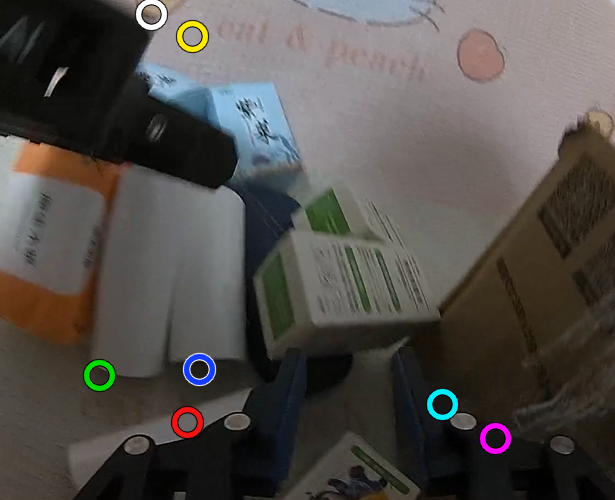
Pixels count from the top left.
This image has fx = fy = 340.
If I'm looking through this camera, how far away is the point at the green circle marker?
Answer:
about 18.7 centimeters
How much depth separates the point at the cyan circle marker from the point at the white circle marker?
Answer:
about 18.4 centimeters
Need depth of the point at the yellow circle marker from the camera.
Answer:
about 29.8 centimeters
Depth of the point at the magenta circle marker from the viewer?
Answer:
about 6.4 centimeters
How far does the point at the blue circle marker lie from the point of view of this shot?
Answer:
about 21.1 centimeters
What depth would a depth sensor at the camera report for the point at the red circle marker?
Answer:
about 16.2 centimeters
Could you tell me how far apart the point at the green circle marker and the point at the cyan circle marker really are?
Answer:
about 21.1 centimeters
